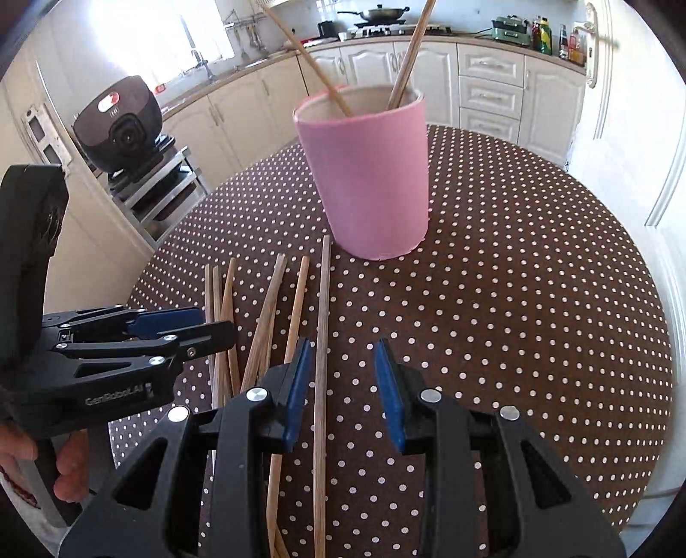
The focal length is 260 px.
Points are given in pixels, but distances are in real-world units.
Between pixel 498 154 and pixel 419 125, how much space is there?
0.205 metres

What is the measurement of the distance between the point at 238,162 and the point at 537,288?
177.8cm

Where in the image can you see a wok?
[377, 13]

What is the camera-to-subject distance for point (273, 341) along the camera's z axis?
0.174 metres

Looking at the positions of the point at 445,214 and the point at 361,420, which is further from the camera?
the point at 445,214

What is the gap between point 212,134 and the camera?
1.282 m

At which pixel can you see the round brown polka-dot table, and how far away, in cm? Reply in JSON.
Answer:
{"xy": [535, 300], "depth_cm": 14.7}

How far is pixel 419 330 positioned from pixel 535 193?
0.195m

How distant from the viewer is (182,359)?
101 millimetres

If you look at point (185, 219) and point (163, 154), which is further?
point (163, 154)

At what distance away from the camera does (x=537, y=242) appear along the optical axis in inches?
6.78

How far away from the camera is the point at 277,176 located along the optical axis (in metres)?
0.302

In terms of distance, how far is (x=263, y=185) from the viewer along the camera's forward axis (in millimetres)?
297

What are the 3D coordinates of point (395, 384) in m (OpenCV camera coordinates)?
(0.019, 0.035, 0.086)

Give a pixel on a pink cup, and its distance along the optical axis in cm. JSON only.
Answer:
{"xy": [368, 171], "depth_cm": 13.6}

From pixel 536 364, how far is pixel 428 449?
0.112 m

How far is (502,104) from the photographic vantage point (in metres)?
1.101

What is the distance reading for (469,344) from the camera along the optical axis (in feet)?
0.471

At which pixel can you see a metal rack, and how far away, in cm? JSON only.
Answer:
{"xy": [158, 190], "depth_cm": 69.1}

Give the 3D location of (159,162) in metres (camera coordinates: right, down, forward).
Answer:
(-0.587, -0.385, 0.645)

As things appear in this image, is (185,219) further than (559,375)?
Yes
